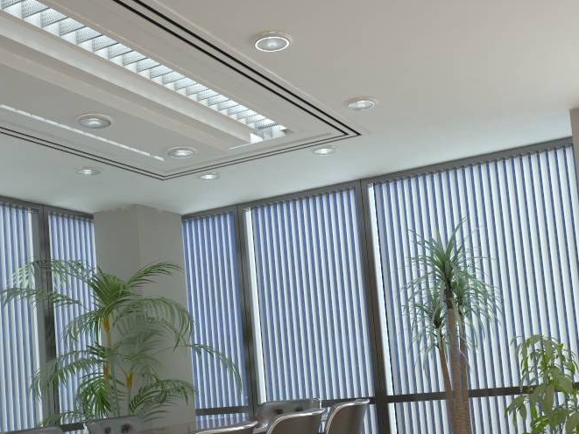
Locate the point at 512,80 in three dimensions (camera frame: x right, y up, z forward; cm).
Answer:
(160, 98, 561)

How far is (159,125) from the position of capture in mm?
5441

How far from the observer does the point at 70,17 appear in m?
4.22

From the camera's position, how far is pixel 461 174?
25.3 feet

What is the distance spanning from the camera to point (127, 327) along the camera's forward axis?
27.1 feet

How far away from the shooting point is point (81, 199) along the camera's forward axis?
26.5ft

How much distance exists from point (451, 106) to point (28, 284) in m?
4.59

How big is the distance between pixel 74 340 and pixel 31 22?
402 cm

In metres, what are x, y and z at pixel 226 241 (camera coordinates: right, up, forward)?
(-0.73, -0.29, 9.00)

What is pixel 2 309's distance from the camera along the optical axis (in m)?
7.58

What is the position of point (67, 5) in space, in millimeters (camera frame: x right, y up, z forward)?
(-1119, 1057, 4108)

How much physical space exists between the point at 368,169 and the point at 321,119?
5.72ft

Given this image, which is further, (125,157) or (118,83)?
(125,157)

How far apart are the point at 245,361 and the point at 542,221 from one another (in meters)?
3.50

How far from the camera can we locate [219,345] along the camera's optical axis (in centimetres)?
882

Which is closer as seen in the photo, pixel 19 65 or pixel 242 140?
pixel 19 65

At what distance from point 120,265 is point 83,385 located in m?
1.41

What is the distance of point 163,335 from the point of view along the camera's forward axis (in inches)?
326

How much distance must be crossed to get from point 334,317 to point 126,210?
2.51 meters

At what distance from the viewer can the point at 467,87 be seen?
570 centimetres

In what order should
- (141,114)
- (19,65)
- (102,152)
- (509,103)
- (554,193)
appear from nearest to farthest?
(19,65) < (141,114) < (509,103) < (102,152) < (554,193)

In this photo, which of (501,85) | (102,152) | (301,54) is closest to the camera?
(301,54)
